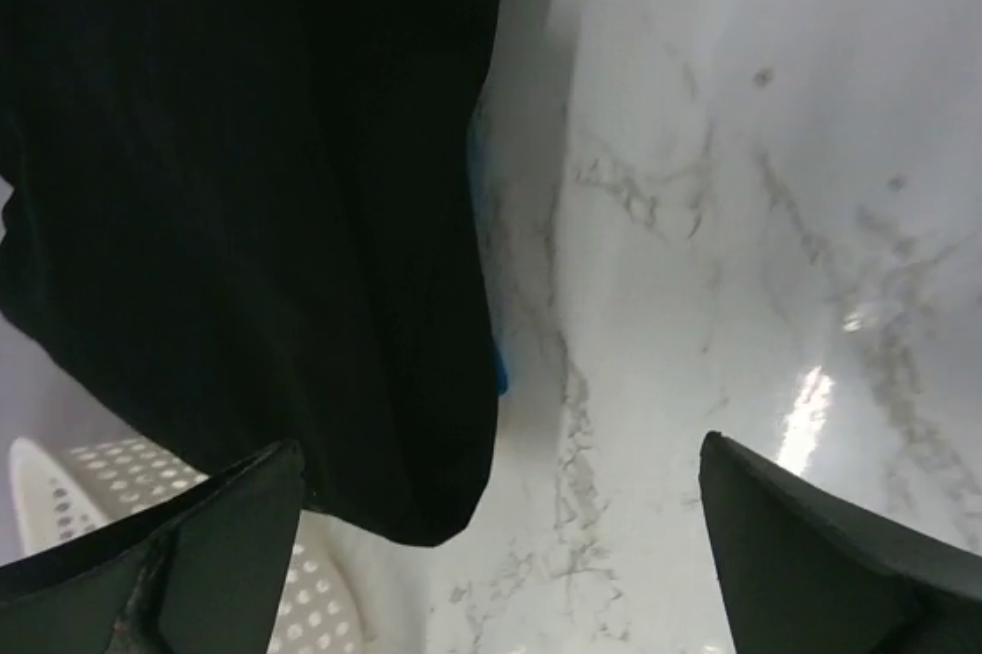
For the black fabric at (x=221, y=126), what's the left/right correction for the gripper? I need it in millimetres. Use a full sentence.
The lateral move that lines the hand up with the black fabric at (x=221, y=126) is 68 millimetres to the left.
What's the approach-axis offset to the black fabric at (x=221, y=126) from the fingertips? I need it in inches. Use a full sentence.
Projected onto the approach axis, the distance from the fingertips to the black fabric at (x=221, y=126) comes to 2.9 inches.
